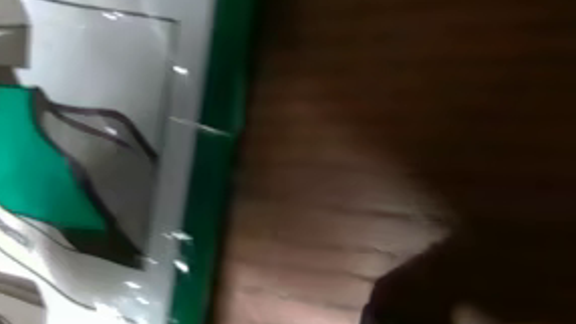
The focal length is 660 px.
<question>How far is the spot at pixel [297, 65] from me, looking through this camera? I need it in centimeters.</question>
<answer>About 9.4 centimeters.</answer>
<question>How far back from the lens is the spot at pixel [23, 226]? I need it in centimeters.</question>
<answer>Maybe 11.3 centimeters.</answer>
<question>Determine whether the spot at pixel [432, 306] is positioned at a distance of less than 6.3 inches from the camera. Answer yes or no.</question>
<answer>yes</answer>
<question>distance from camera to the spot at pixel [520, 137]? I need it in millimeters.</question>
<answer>It's 86 millimeters away.</answer>
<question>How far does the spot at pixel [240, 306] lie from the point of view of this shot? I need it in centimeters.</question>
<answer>I'd say 11.0 centimeters.</answer>
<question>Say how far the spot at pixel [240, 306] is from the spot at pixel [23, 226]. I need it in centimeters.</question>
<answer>They're about 4.2 centimeters apart.</answer>
